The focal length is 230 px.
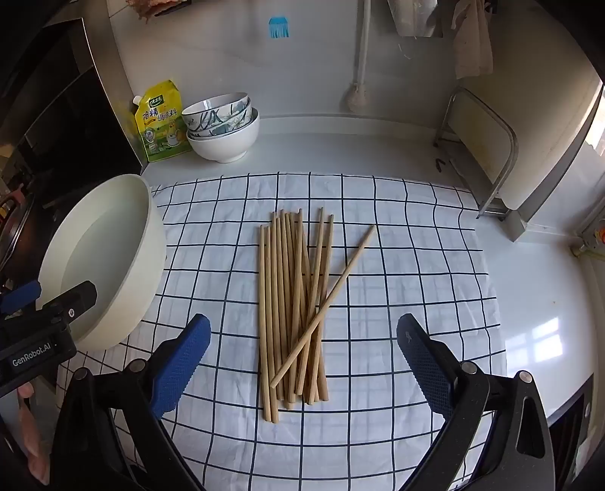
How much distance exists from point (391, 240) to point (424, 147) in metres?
0.290

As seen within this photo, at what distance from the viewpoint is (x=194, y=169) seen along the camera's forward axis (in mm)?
397

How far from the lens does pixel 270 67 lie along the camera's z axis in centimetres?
31.8

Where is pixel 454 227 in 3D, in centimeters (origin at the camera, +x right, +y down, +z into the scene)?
(23.2, -4.7, 30.3)

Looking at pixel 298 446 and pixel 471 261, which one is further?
pixel 471 261

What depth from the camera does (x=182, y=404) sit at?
7.72 inches

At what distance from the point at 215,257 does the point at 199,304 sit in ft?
0.217

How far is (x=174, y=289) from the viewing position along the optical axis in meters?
0.268

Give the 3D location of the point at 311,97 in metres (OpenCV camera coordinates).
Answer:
(0.016, -0.313, 0.376)

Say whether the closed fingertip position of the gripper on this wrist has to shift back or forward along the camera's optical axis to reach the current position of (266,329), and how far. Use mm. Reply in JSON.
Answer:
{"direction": "forward", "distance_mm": 111}

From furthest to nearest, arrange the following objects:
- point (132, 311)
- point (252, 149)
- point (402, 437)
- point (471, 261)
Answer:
point (252, 149)
point (471, 261)
point (132, 311)
point (402, 437)

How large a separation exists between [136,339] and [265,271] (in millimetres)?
199

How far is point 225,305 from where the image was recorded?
25.6 cm

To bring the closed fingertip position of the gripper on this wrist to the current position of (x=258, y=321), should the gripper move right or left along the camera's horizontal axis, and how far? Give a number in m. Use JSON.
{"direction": "left", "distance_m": 0.051}

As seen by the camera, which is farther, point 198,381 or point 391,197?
point 391,197

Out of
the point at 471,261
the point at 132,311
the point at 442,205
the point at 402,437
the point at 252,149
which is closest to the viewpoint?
the point at 402,437

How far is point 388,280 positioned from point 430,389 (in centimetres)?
20.7

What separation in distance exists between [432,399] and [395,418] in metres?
0.173

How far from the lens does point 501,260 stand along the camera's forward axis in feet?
0.896

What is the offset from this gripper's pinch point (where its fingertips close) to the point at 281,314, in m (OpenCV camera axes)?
(-0.025, 0.025, 0.118)

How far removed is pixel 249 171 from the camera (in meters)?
0.382

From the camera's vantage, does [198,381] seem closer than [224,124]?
Yes

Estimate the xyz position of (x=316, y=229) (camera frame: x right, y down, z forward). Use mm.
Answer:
(17, -37, 308)

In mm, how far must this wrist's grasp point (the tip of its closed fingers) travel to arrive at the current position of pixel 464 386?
91

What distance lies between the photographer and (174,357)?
0.235 ft

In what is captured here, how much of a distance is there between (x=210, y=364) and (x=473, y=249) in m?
0.384

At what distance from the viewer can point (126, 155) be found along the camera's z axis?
372 millimetres
